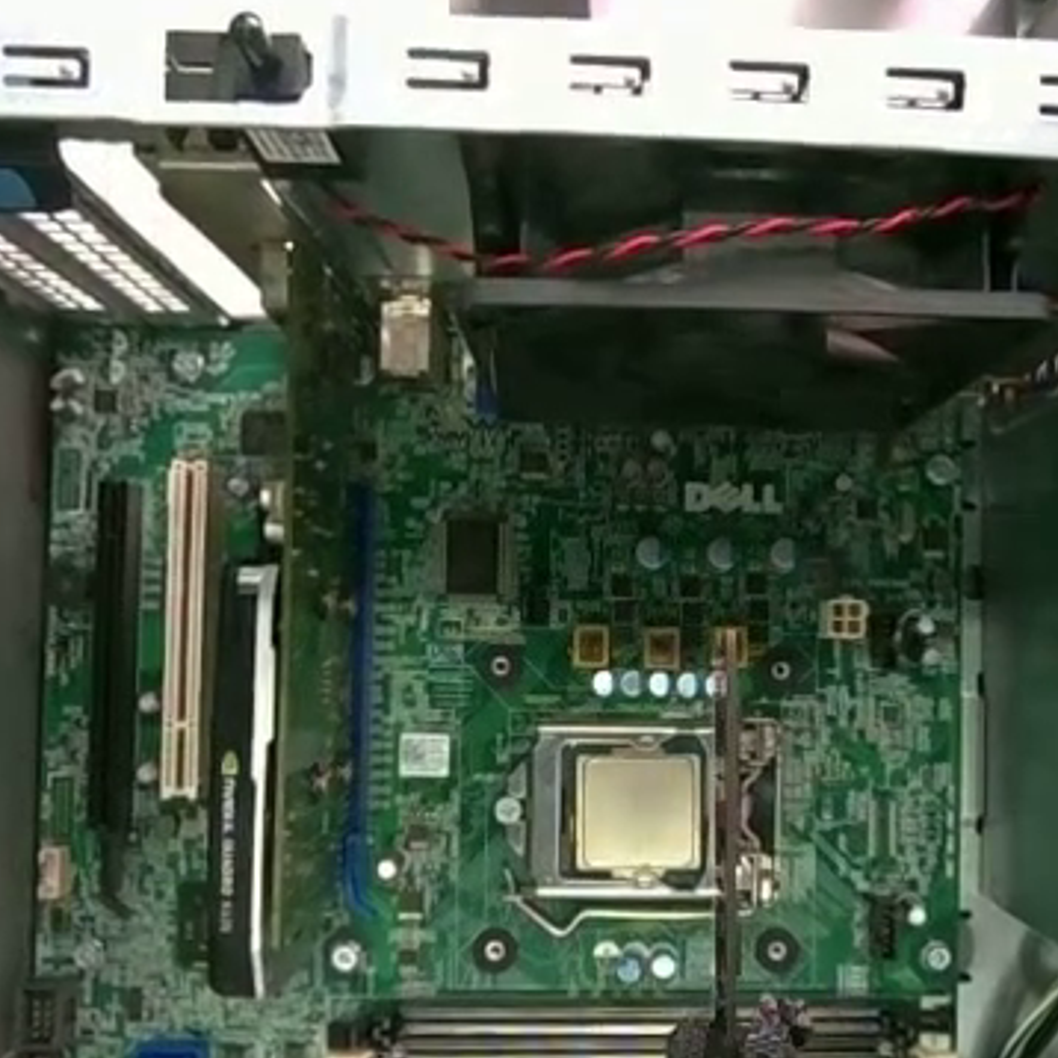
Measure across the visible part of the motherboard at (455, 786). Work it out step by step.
True size ~ 24.3 cm
Endpoints: (45, 761), (959, 818)
Size in the image = sqrt((959 - 45)**2 + (818 - 761)**2) = 916 px
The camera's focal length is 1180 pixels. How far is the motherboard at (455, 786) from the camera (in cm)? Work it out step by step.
Depth = focal length * true size / size in the image = 1180 * 24.3 / 916 = 31.3 cm
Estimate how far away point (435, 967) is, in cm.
31.0
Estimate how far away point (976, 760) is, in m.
0.326
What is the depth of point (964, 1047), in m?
0.325
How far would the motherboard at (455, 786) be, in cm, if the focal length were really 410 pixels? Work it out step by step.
Depth = focal length * true size / size in the image = 410 * 24.3 / 916 = 10.9 cm
